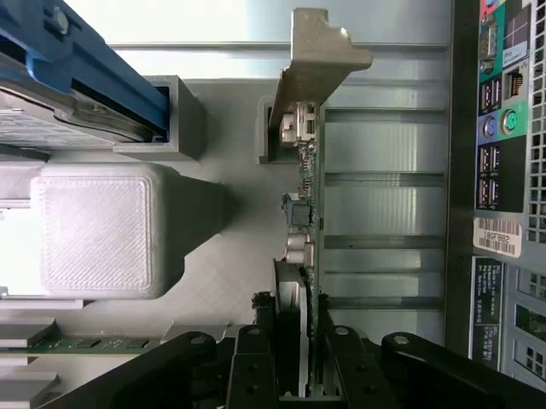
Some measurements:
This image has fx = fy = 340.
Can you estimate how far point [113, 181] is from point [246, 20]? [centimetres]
17.9 cm
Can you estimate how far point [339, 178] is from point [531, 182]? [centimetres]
9.7 cm
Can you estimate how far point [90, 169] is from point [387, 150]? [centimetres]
18.1 cm
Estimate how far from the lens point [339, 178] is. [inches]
8.3 in
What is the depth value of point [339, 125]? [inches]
8.2 in
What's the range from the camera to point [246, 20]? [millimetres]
206 mm
